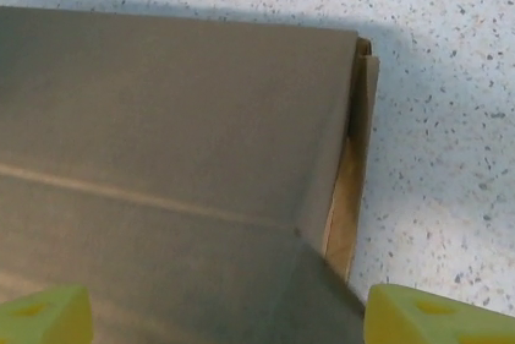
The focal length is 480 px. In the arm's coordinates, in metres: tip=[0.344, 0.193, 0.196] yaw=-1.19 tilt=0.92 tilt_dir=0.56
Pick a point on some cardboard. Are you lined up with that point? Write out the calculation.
Cardboard: pixel (171, 164)
Going straight down, the gripper lands at: (250, 315)
Offset right in the picture ~ -0.031 m
Offset up in the picture ~ 0.051 m
Picture right, in the arm's axes = (cos(yaw), sin(yaw)) = (cos(-1.19), sin(-1.19)) = (0.372, -0.928)
Picture up, in the arm's axes = (-sin(yaw), cos(yaw)) = (0.928, 0.372)
Move = offset right * picture right + offset up * picture up = -0.031 * (0.372, -0.928) + 0.051 * (0.928, 0.372) = (0.036, 0.048) m
Target = tip + move = (0.344, 0.193) + (0.036, 0.048) = (0.380, 0.241) m
Length of the move = sqrt(0.036**2 + 0.048**2) = 0.060 m
Lined up (within 0.02 m)? 0.060 >= 0.02, so no
